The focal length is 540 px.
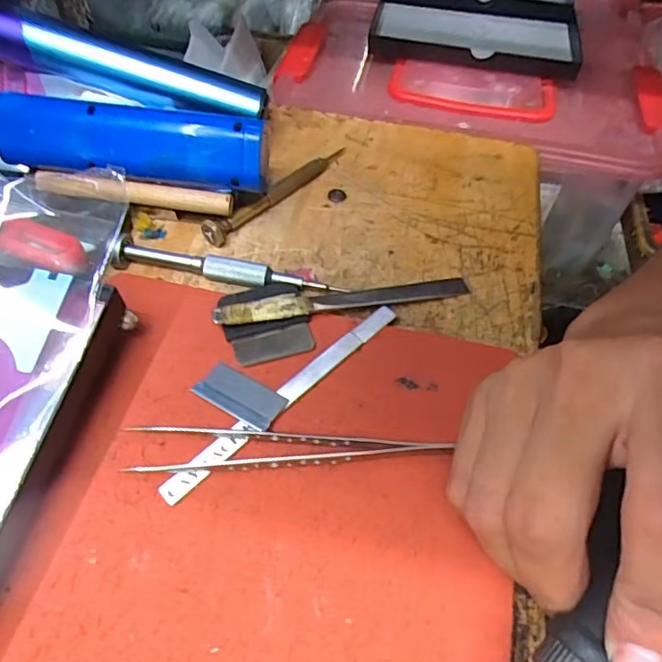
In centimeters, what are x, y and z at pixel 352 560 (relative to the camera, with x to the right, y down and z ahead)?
(0.8, 8.1, 19.1)

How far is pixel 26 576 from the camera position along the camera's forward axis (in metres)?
0.183

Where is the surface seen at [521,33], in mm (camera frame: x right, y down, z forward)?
(166, -260, 473)

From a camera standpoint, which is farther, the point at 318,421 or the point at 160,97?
the point at 160,97

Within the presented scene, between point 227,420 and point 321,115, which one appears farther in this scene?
point 321,115

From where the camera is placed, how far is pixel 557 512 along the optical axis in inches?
5.81

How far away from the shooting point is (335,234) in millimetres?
291

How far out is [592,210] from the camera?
436 mm

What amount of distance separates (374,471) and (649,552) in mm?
98

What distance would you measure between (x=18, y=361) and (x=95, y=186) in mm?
110

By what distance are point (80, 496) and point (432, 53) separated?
40.8 cm

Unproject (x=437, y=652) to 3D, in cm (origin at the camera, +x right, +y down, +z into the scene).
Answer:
(3.5, 10.4, 17.5)

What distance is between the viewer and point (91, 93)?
30.4cm

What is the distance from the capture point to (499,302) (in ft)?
0.883

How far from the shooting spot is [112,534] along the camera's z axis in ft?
0.628

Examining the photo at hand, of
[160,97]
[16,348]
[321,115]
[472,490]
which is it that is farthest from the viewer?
[321,115]

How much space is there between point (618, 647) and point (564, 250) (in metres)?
0.390

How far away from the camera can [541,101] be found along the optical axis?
0.422 metres

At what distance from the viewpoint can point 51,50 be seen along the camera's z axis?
28.8cm

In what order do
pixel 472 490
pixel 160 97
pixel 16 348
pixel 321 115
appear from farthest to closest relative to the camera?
1. pixel 321 115
2. pixel 160 97
3. pixel 16 348
4. pixel 472 490

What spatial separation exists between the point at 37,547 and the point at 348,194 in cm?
22.6

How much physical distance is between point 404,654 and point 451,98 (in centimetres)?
38.4

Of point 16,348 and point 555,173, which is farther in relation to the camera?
point 555,173
